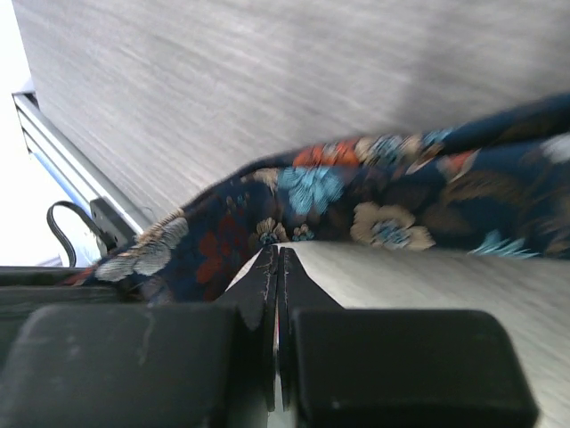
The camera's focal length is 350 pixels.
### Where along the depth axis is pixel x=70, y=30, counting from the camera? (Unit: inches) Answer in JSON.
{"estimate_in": 9.7}

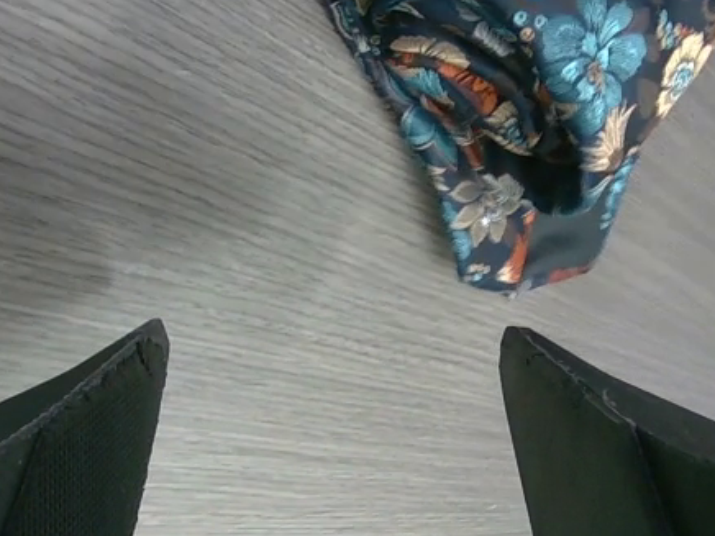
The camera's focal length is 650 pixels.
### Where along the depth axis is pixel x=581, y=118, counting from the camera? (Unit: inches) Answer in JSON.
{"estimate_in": 5.6}

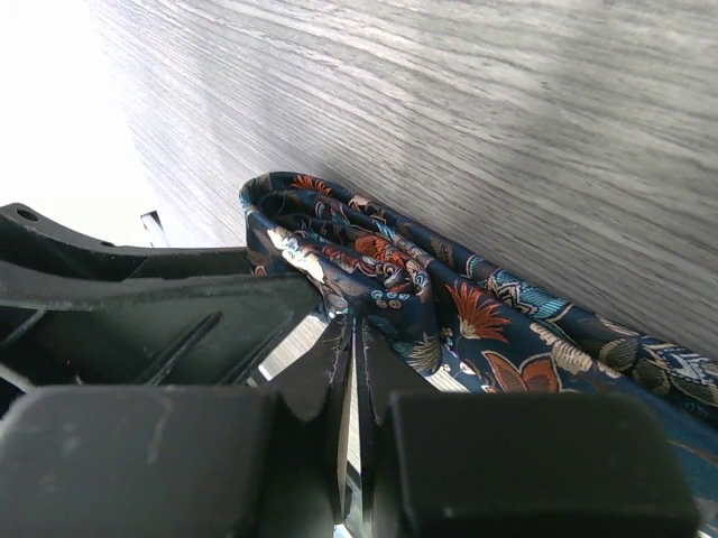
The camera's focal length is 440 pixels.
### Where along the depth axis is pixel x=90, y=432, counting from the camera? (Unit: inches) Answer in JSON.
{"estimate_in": 1.3}

